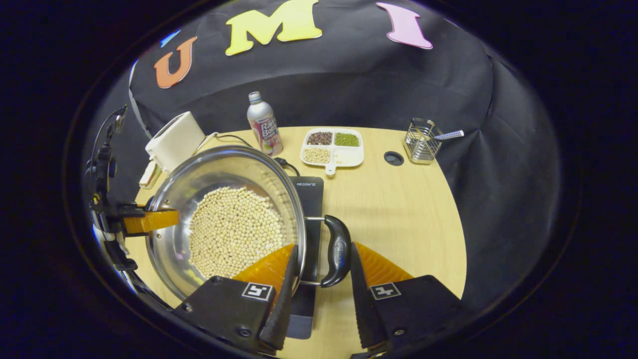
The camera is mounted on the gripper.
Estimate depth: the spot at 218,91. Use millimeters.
410

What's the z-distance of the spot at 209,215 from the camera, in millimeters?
200

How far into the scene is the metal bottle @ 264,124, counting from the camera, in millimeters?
330

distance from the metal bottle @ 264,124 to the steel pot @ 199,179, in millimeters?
205

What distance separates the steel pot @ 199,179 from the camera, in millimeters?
199

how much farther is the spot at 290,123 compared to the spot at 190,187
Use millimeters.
371

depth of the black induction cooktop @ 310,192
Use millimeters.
272

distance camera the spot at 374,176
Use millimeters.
339

